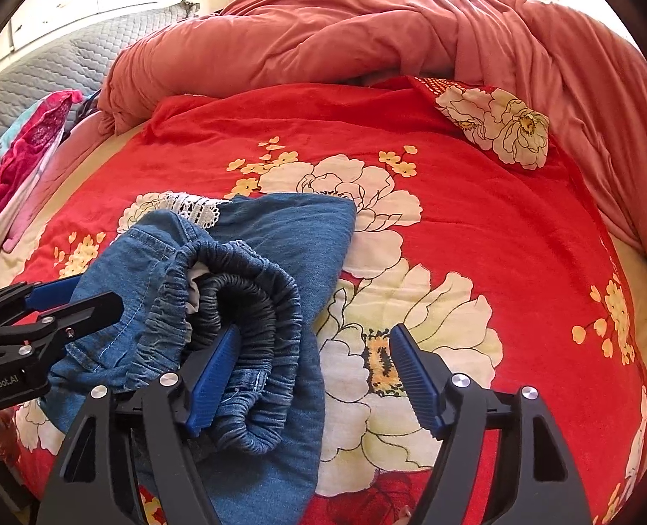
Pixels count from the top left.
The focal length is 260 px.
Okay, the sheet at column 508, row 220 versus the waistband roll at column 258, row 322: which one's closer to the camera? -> Weighing the sheet at column 508, row 220 against the waistband roll at column 258, row 322 for camera distance, the nearer is the waistband roll.
